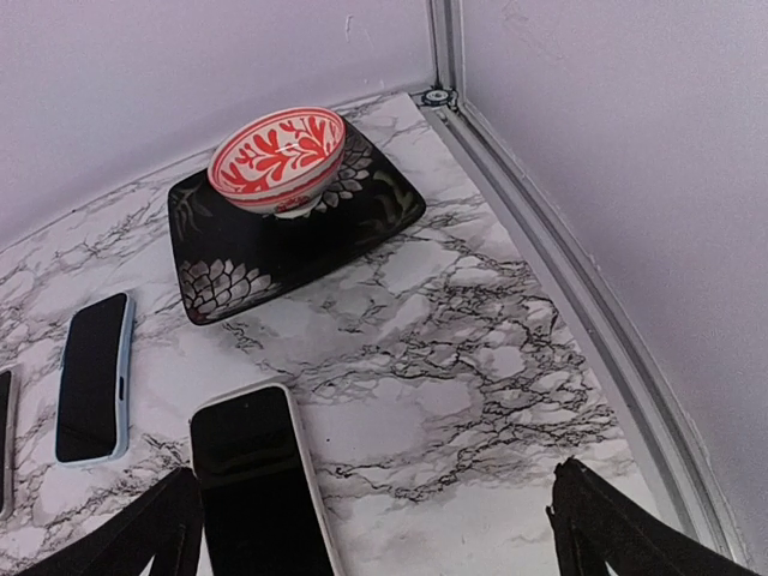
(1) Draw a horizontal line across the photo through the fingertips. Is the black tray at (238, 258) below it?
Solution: nope
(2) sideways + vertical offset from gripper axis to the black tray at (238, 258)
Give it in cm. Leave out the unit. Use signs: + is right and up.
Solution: -10.9, -3.3
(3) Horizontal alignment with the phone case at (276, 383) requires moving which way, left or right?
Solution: left
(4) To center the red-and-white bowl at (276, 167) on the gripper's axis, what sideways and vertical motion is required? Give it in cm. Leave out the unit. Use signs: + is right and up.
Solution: -8.2, 3.1
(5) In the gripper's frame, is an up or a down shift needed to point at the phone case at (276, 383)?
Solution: down
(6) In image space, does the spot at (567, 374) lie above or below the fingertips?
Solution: above
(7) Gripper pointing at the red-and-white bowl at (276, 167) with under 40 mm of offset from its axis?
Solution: nope
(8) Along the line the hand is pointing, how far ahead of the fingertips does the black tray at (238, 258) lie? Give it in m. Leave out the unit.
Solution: 0.235
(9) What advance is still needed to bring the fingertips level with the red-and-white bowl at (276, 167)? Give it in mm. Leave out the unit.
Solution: 283
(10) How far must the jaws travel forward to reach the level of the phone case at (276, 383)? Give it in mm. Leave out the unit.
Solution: 145
